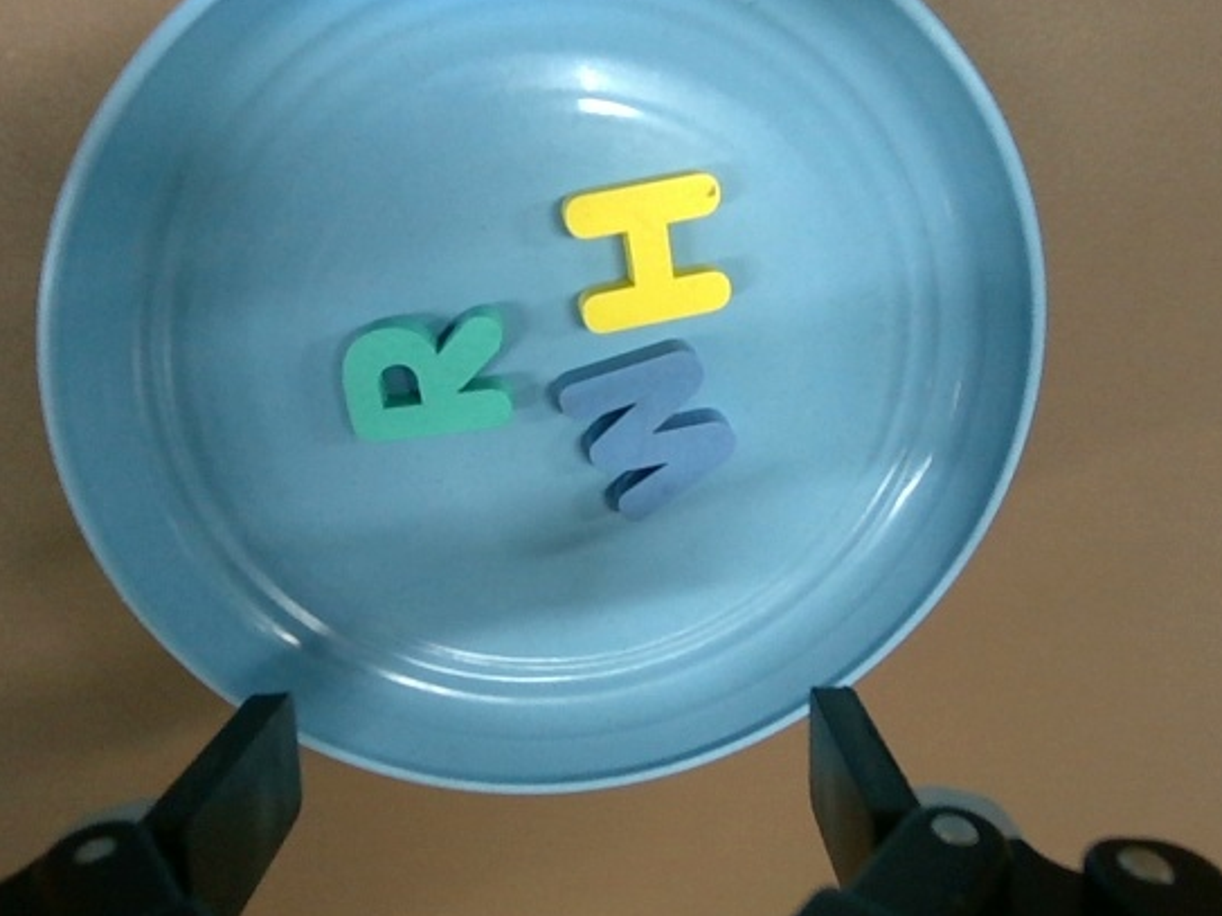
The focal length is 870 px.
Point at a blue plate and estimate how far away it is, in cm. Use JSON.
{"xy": [226, 131], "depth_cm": 15.9}
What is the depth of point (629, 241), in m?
0.175
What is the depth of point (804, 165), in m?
0.182
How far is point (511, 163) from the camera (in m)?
0.174
